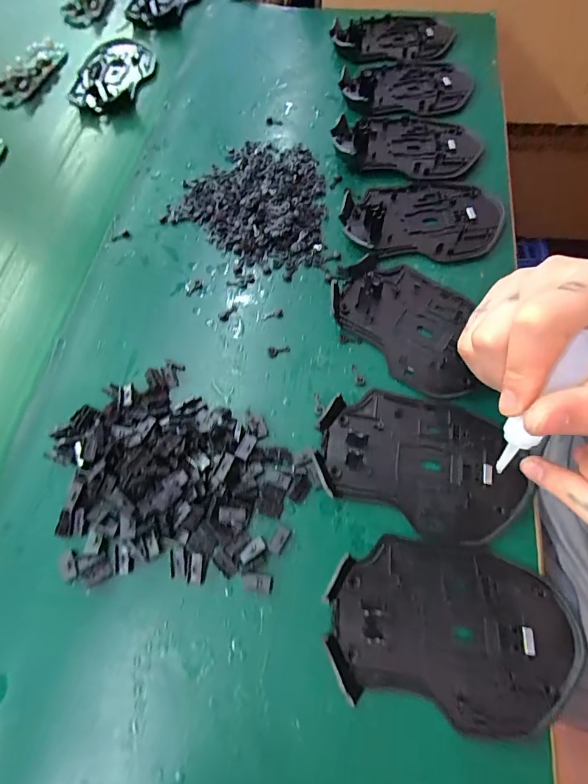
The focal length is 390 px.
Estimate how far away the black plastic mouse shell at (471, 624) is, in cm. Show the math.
Edges: (324, 642), (585, 642)
True span ≈ 12.2 cm
Span in pixels = 585 - 324 = 261 px
Distance = focal length · true span / span in pixels = 390 · 12.2 / 261 = 18.2 cm
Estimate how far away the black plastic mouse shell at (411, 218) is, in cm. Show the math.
Edges: (342, 227), (504, 218)
True span ≈ 11.7 cm
Span in pixels = √((504 - 342)² + (227 - 218)²) = 162 px
Distance = focal length · true span / span in pixels = 390 · 11.7 / 162 = 28.2 cm
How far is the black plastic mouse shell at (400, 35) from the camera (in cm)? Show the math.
Edges: (331, 39), (456, 34)
True span ≈ 12.0 cm
Span in pixels = √((456 - 331)² + (39 - 34)²) = 125 px
Distance = focal length · true span / span in pixels = 390 · 12.0 / 125 = 37.4 cm
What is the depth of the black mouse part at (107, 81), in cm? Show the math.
Edges: (136, 41), (81, 111)
True span ≈ 8.7 cm
Span in pixels = √((136 - 81)² + (111 - 41)²) = 89 px
Distance = focal length · true span / span in pixels = 390 · 8.7 / 89 = 38.1 cm
